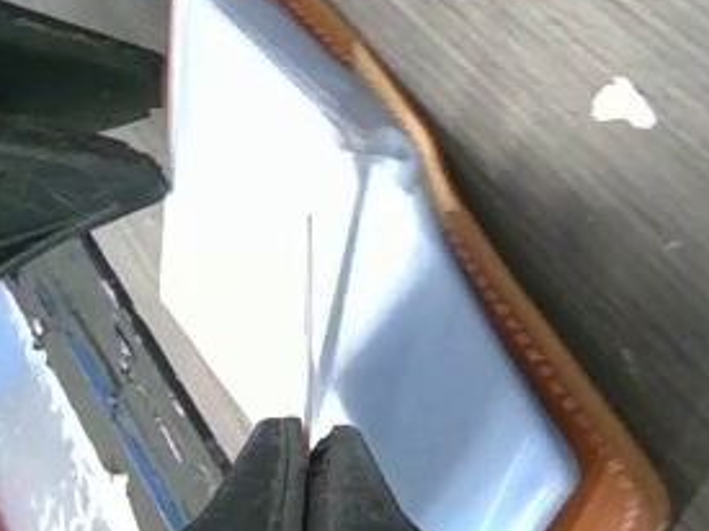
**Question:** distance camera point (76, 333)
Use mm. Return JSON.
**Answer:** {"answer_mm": 441}

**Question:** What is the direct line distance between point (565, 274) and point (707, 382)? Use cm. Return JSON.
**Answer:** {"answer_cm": 2.9}

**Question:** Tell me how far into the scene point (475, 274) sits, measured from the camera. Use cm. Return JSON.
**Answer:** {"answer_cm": 17.4}

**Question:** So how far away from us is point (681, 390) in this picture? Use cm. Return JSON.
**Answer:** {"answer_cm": 15.3}

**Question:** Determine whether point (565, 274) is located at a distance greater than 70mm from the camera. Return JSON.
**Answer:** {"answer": true}

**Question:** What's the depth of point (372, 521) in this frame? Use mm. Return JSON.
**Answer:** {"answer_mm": 103}

